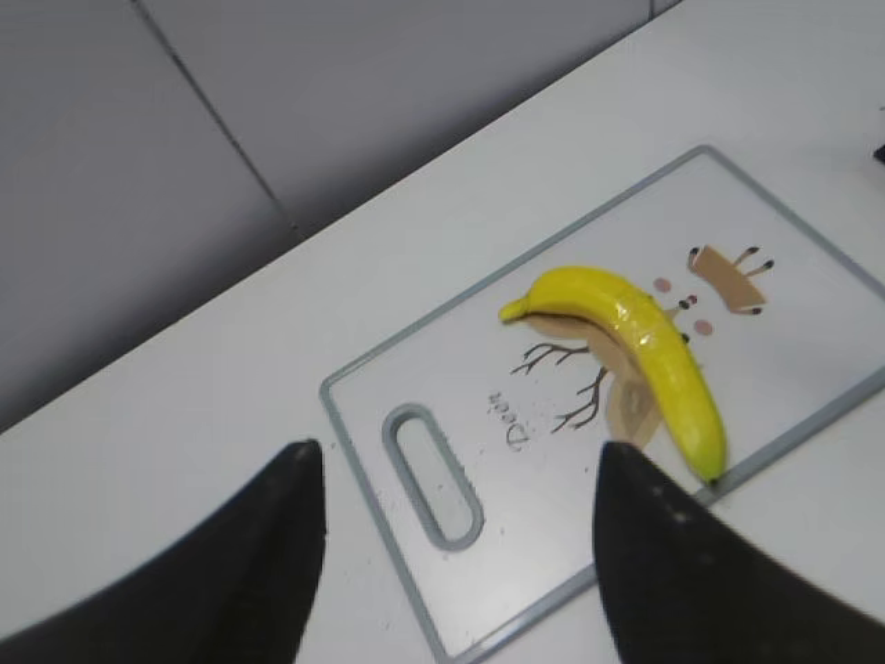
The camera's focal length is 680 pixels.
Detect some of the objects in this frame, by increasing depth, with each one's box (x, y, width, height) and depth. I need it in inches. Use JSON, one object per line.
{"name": "white cutting board", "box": [322, 147, 563, 516], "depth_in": 17.3}
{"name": "yellow banana", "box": [499, 267, 228, 214], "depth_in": 18.1}

